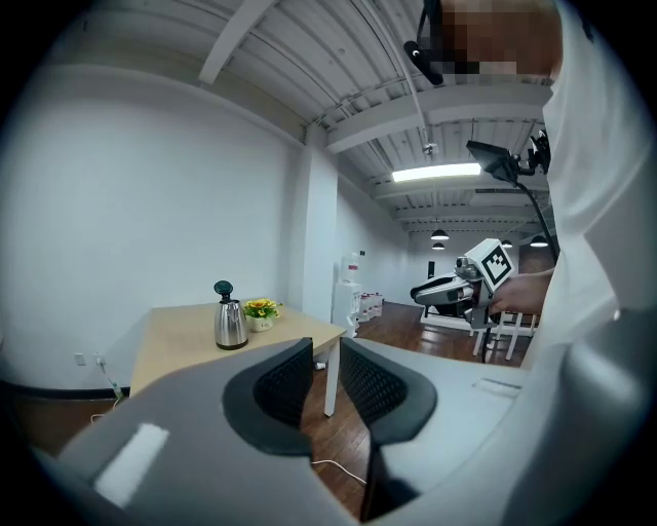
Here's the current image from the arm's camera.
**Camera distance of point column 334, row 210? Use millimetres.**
1979 millimetres

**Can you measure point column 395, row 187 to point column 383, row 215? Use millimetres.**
981 millimetres

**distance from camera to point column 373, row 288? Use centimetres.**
349.1 centimetres

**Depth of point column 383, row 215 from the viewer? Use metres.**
3.978 metres

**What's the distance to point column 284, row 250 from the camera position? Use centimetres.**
170.5 centimetres

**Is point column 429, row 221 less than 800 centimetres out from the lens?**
yes

